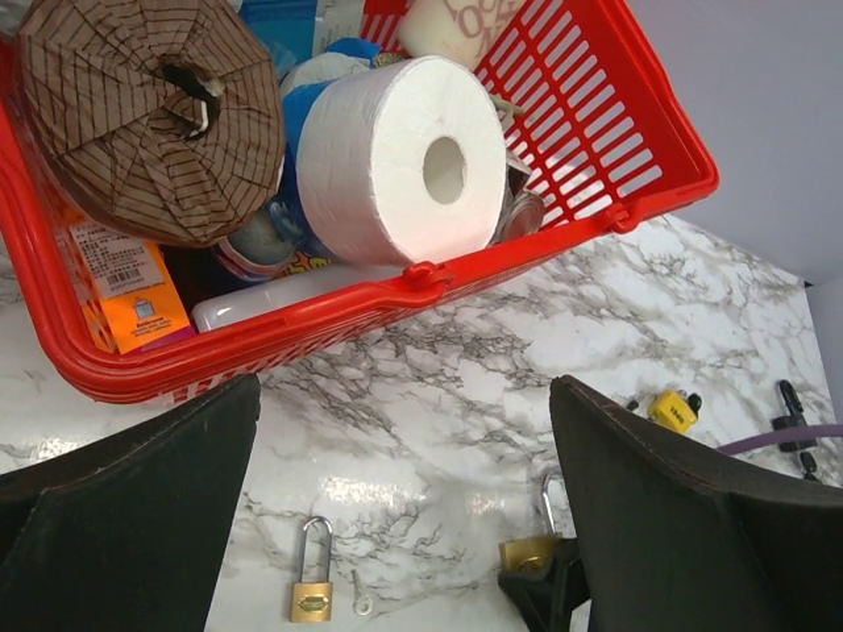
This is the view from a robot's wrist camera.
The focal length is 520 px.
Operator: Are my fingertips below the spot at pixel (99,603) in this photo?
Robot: No
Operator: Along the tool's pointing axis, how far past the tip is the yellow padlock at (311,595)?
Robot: 0.7 cm
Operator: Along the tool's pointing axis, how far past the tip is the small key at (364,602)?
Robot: 0.9 cm
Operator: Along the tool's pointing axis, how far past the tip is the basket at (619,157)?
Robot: 32.9 cm
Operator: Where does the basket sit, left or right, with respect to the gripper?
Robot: Right
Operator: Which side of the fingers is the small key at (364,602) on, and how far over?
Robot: Left: 4.2 cm
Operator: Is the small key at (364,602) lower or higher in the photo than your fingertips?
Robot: Lower
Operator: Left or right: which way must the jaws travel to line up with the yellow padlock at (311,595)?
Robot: Left
